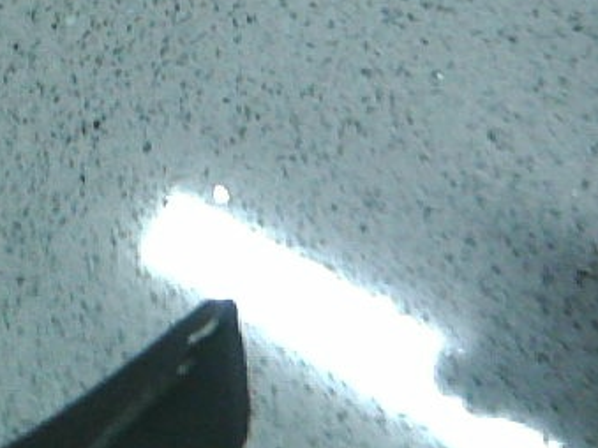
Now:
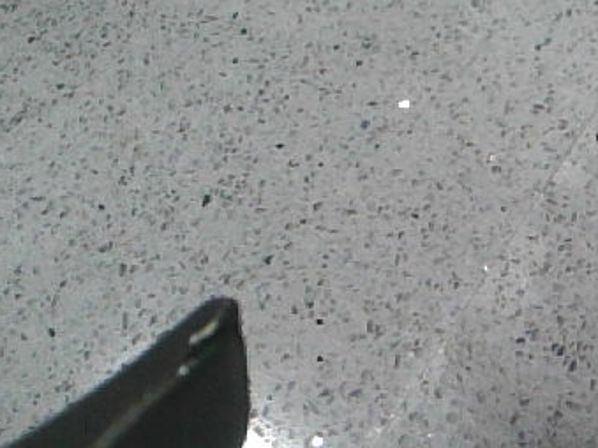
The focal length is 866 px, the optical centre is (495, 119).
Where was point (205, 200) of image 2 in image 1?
hidden
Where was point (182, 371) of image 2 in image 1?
on the gripper
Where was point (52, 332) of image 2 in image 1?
out of view
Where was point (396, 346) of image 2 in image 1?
out of view
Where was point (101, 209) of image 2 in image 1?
hidden
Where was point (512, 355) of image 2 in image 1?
out of view
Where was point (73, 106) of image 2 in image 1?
[40, 311]
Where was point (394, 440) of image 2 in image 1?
out of view
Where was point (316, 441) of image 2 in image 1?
out of view
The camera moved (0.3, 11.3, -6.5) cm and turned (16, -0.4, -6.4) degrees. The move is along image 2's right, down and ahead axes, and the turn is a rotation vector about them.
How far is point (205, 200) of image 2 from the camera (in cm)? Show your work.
In image 1: hidden, so can't triangulate
Estimated depth: about 27.7 cm
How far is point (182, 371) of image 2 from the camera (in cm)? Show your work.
In image 1: it moves with the camera, so can't triangulate
Estimated depth: about 9.3 cm
